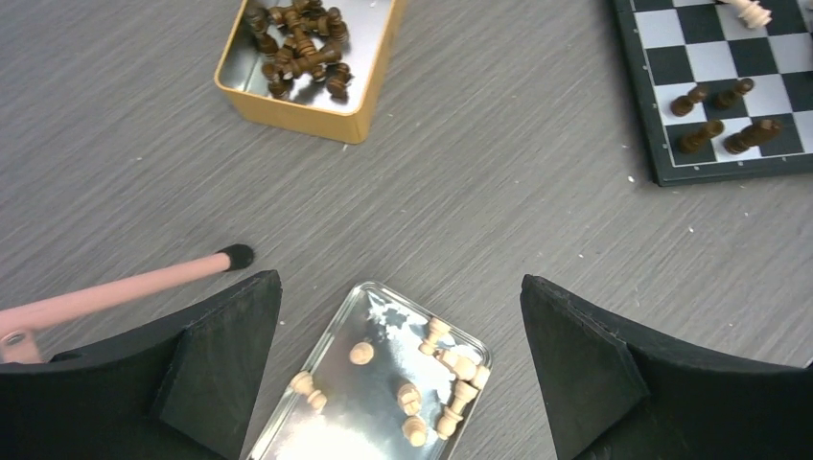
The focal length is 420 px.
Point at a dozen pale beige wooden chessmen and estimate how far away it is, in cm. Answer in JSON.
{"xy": [300, 383], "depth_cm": 29.3}
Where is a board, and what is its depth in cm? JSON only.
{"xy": [689, 45], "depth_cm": 35.0}
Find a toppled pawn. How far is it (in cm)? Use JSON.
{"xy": [682, 105], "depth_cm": 32.9}
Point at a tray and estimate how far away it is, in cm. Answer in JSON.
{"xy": [351, 430], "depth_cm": 30.2}
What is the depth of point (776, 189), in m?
0.344
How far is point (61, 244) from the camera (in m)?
0.332
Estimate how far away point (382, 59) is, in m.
0.335
